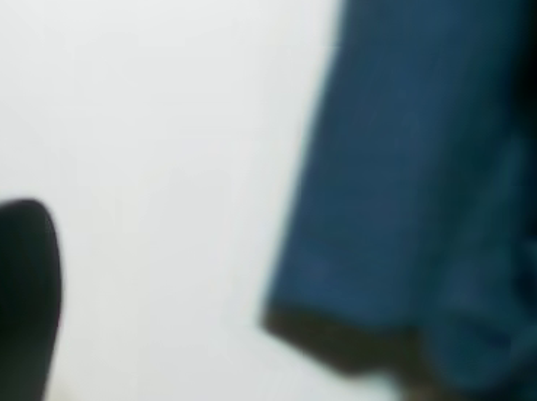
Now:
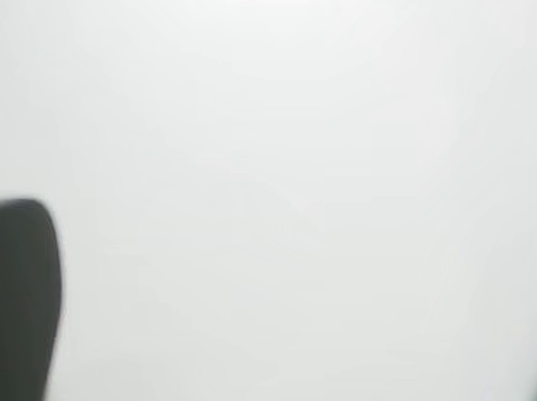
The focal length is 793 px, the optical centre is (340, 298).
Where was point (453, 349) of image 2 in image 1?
[177, 236]
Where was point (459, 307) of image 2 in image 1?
[177, 190]
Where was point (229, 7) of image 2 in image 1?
out of view
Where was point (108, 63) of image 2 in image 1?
out of view
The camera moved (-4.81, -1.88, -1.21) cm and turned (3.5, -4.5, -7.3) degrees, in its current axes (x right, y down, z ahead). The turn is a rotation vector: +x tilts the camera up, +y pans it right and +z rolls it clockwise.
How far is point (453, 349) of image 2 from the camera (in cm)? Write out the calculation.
In image 1: (177, 236)
Lens distortion: small
Corrected for the turn = (177, 236) rotated by (-3.5, 4.5, 7.3) degrees = (247, 269)
Parallax in x = 247 - 453 = -206 px
Pixels from centre = 247 - 340 = -93 px
Depth = (focal length · move right - pixels from centre · move ahead) / parallax = (793 · (-4.81) - (-93) · (-1.21)) / (-206) = (-3814.33 - 112.53) / (-206) = -3926.86 / (-206) = 19.1 cm
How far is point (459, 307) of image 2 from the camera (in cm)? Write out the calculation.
In image 1: (177, 190)
Lens distortion: small
Corrected for the turn = (177, 190) rotated by (-3.5, 4.5, 7.3) degrees = (253, 224)
Parallax in x = 253 - 459 = -206 px
Pixels from centre = 253 - 340 = -87 px
Depth = (focal length · move right - pixels from centre · move ahead) / parallax = (793 · (-4.81) - (-87) · (-1.21)) / (-206) = (-3814.33 - 105.27) / (-206) = -3919.6 / (-206) = 19.0 cm
